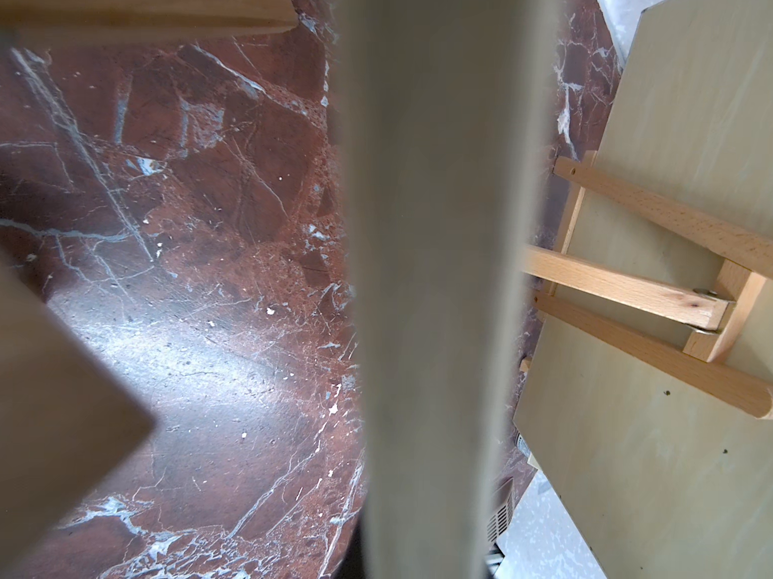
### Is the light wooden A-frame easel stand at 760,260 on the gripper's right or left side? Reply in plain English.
In this image, the light wooden A-frame easel stand at 760,260 sits on the gripper's right.

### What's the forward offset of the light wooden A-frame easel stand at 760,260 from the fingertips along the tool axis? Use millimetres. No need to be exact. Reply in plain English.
The along-axis distance from the fingertips to the light wooden A-frame easel stand at 760,260 works out to 111 mm.

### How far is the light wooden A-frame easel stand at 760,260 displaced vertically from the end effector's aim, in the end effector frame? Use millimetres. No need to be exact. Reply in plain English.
The gripper's vertical error to the light wooden A-frame easel stand at 760,260, expressed in its own frame, is 10 mm up.

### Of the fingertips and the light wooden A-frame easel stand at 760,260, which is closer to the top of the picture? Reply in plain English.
The light wooden A-frame easel stand at 760,260 is nearer the top of the picture than the fingertips.

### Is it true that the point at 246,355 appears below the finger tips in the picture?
No.

